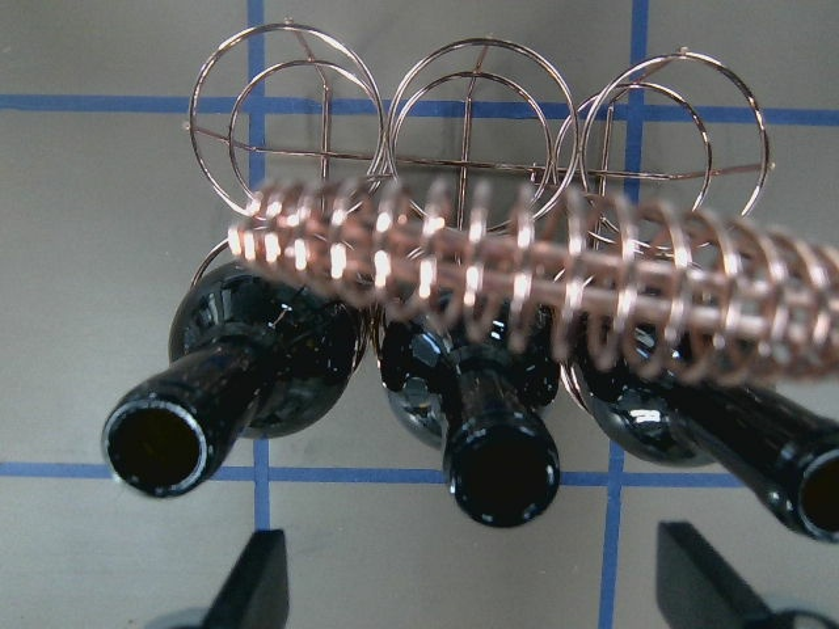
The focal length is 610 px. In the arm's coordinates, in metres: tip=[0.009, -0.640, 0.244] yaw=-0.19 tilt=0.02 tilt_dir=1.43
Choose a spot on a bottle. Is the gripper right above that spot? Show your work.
Bottle: at (266, 353)
Where the gripper would land: (442, 378)
Gap right in the picture ~ -0.059 m
Gap up in the picture ~ 0.047 m
Picture right, in the arm's axes = (cos(yaw), sin(yaw)) = (cos(-0.19), sin(-0.19)) = (0.982, -0.189)
Picture up, in the arm's axes = (-sin(yaw), cos(yaw)) = (0.189, 0.982)
Move = gap right * picture right + gap up * picture up = -0.059 * (0.982, -0.189) + 0.047 * (0.189, 0.982) = (-0.049, 0.057) m
New position = tip + move = (0.009, -0.640) + (-0.049, 0.057) = (-0.040, -0.583) m
Distance to move = sqrt((-0.049)**2 + 0.057**2) = 0.075 m
Lined up (within 0.02 m)? 0.075 >= 0.02, so no
